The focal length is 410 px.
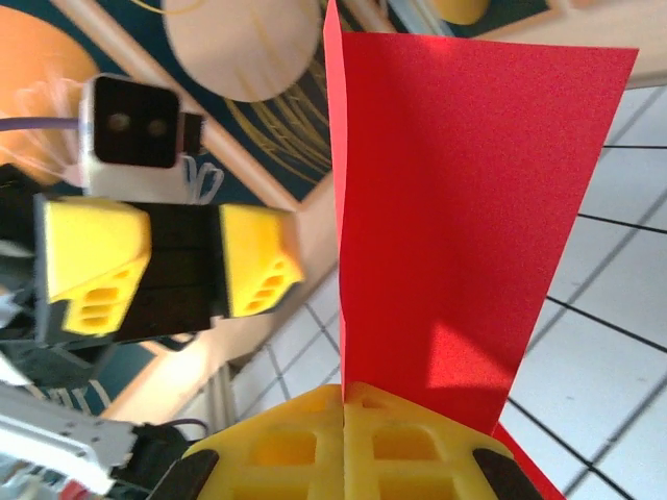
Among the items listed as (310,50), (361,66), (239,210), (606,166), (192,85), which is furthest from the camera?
(310,50)

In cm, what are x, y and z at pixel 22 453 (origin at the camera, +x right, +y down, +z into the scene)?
(-30.3, 19.4, 39.8)

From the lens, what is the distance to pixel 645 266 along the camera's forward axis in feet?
1.143

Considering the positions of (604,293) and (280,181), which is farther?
(280,181)

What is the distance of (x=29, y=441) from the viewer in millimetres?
396

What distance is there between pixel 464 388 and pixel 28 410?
0.465m

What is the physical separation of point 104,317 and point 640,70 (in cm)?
65.4

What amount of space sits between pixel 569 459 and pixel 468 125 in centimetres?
30.9

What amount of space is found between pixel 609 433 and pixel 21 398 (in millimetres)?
518

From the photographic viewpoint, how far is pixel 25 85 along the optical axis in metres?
0.580

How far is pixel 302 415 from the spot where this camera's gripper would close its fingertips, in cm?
2.0

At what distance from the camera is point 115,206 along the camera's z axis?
0.135m

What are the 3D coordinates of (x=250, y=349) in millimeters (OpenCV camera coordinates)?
(-165, 191, 825)

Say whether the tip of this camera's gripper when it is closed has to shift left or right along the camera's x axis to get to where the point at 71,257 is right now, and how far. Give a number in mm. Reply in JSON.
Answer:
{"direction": "left", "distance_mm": 86}

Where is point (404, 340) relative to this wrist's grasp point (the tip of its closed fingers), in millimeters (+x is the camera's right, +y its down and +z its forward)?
(15, -14, 5)

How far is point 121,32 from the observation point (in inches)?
23.90

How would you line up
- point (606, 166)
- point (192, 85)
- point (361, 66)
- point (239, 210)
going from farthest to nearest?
point (192, 85) > point (606, 166) > point (239, 210) > point (361, 66)

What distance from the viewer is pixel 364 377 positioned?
0.101 metres

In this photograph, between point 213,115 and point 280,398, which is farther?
point 213,115

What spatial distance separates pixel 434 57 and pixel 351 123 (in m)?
0.019

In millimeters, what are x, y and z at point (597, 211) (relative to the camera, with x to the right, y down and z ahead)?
(274, -44, 422)

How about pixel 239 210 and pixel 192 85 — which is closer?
pixel 239 210

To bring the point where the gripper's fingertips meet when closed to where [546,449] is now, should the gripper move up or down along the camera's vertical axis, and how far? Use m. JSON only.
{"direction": "down", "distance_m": 0.113}

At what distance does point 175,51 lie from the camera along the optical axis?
0.655 meters

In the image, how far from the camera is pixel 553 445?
0.306m

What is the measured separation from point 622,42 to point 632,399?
0.454m

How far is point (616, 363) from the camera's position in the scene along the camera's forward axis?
1.029 ft
